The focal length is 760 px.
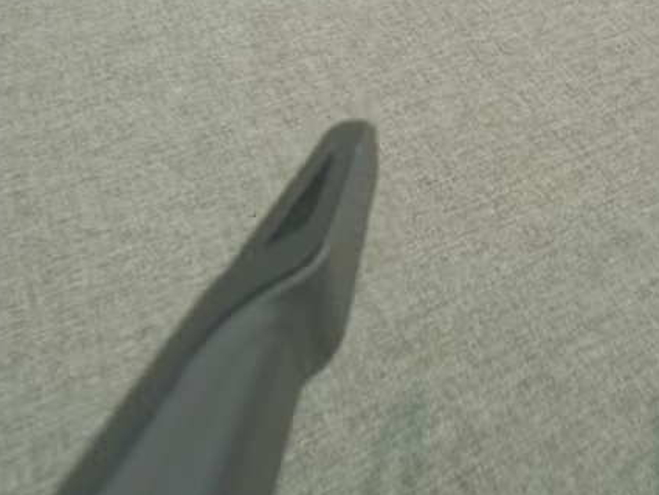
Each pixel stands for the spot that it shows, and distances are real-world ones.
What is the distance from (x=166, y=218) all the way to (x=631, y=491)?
112 mm

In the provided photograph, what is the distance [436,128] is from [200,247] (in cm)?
6.1

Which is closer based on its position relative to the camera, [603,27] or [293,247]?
[293,247]

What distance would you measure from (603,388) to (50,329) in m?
0.108

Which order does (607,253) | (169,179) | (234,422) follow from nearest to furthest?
1. (234,422)
2. (607,253)
3. (169,179)

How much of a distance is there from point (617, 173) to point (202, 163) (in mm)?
99

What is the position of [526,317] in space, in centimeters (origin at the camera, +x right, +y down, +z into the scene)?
(4.0, 1.4, 15.3)

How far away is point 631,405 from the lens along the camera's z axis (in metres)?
0.140

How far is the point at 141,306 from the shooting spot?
167 mm

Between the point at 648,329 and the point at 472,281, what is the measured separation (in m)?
0.037

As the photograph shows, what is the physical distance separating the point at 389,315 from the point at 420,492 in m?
0.035

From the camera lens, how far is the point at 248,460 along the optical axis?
0.075 meters

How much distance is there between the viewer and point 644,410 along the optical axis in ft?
0.457

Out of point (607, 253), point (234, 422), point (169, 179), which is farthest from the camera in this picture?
point (169, 179)

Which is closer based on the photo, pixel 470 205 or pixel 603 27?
pixel 470 205

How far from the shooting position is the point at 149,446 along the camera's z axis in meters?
0.069

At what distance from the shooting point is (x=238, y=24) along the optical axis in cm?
22.6

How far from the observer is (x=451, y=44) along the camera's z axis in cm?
20.7

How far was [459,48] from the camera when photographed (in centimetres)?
20.6

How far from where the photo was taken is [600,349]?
0.482 feet

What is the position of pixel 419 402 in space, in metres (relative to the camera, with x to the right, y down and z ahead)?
(0.017, 0.028, 0.146)

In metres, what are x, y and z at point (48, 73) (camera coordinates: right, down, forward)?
(-0.075, -0.048, 0.220)

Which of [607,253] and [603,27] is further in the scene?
[603,27]
